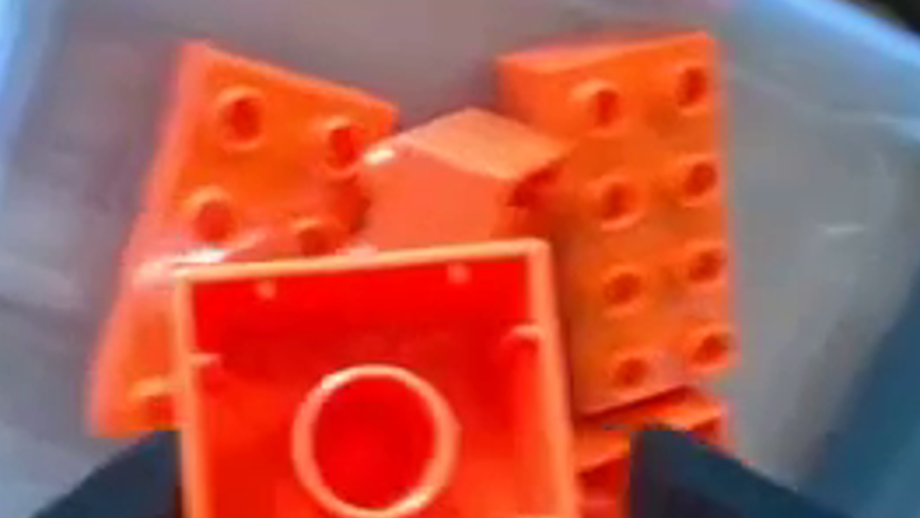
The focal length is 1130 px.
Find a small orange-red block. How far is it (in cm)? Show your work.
Position in the image: (624, 99)
Opposite edges: (603, 45), (681, 383)
Apparent span = sqrt((681 - 603)^2 + (383 - 45)^2) = 347 px
True span: about 5.9 cm
Distance = focal length * true span / apparent span = 1130 * 5.9 / 347 = 19.2 cm
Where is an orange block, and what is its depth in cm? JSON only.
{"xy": [267, 138], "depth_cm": 17.6}
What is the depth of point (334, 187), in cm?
18.2
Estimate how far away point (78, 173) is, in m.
0.198
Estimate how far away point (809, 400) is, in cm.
25.7
